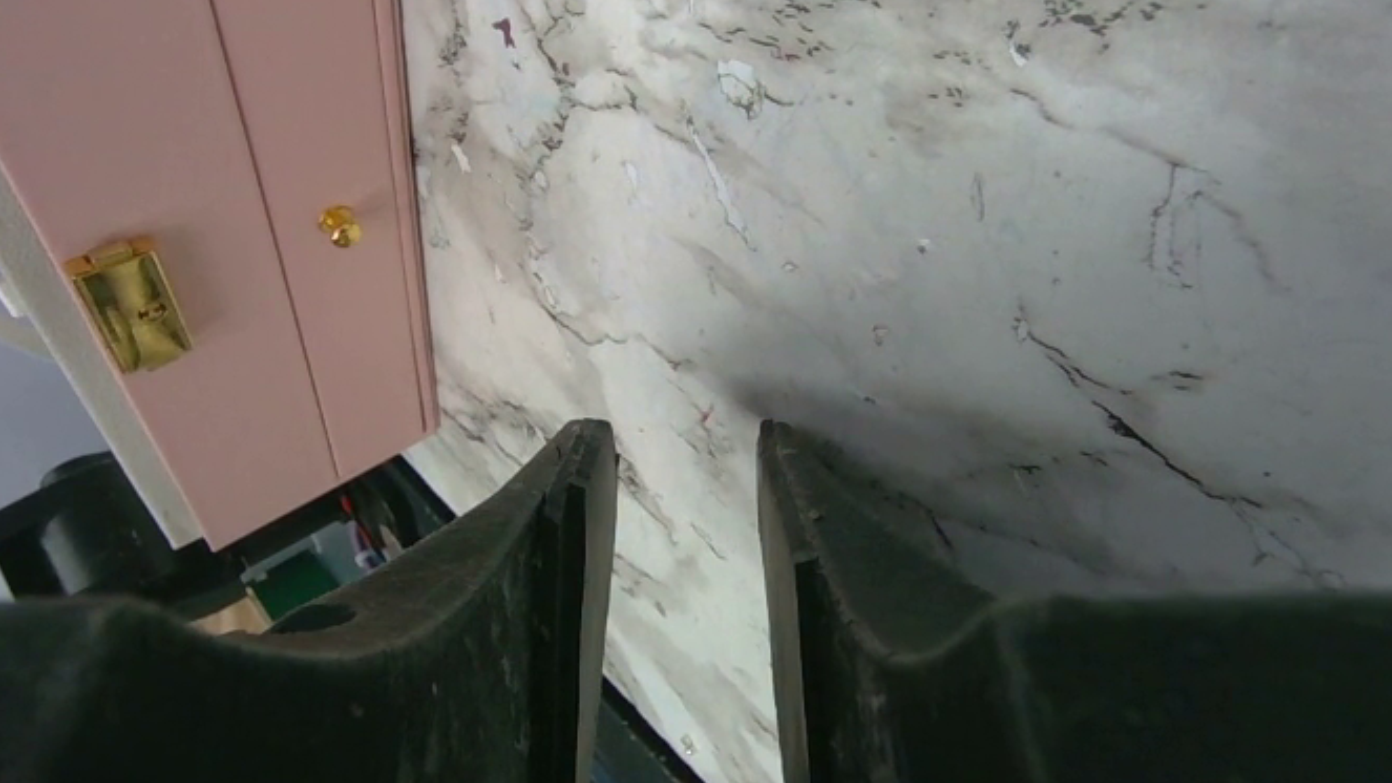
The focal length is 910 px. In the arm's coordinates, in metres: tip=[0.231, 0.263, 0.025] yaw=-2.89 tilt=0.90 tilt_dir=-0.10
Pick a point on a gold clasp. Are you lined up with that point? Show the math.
Gold clasp: at (129, 303)
Spot straight below the gripper: (742, 405)
Gap right in the image ~ -0.115 m
Gap up in the image ~ -0.004 m
Image right, in the arm's axes = (cos(yaw), sin(yaw)) = (cos(-2.89), sin(-2.89)) = (-0.969, -0.249)
Image up, in the arm's axes = (-sin(yaw), cos(yaw)) = (0.249, -0.969)
Move = gap right * image right + gap up * image up = -0.115 * (-0.969, -0.249) + (-0.004) * (0.249, -0.969) = (0.110, 0.033) m
New position = tip + move = (0.231, 0.263) + (0.110, 0.033) = (0.341, 0.296) m
Length of the move = sqrt(0.110**2 + 0.033**2) = 0.115 m
Lined up (within 0.02 m)? 0.115 >= 0.02, so no
